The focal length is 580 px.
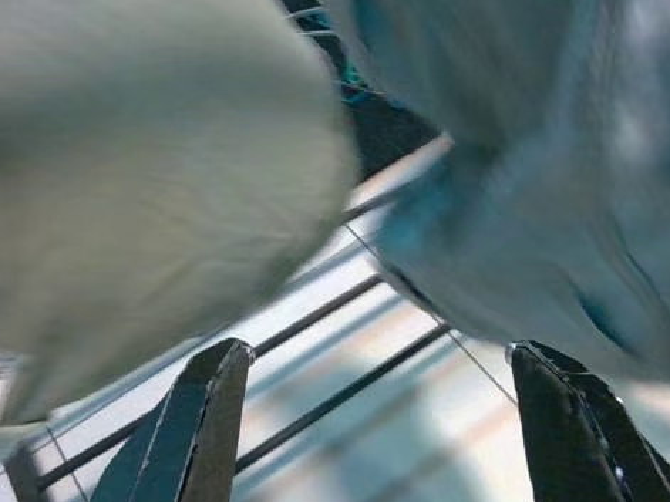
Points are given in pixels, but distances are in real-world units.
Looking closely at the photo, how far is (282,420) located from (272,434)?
0.024 m

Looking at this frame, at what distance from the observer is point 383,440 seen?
0.797 m

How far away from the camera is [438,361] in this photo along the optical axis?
2.798 feet

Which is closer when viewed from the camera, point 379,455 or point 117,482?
point 117,482

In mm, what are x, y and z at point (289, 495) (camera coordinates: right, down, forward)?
(-61, 328, 761)

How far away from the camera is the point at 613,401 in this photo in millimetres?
82

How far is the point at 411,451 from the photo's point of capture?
791mm

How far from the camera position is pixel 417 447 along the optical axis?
2.604 ft

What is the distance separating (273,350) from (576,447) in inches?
31.22

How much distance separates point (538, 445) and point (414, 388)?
29.74 inches

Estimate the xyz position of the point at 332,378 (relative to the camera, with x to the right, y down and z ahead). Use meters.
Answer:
(-0.004, 0.186, 0.836)

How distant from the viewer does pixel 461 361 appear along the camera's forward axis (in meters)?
0.854

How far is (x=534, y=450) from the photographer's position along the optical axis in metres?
0.101

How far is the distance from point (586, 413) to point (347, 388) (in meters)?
0.766

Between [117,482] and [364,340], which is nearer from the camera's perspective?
[117,482]

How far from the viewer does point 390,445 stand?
0.794m

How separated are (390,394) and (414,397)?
0.035m

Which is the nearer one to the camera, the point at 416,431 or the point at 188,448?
the point at 188,448

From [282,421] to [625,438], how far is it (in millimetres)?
769

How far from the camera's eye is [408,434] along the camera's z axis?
80.2cm

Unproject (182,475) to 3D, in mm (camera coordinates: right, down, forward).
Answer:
(-19, 28, 71)
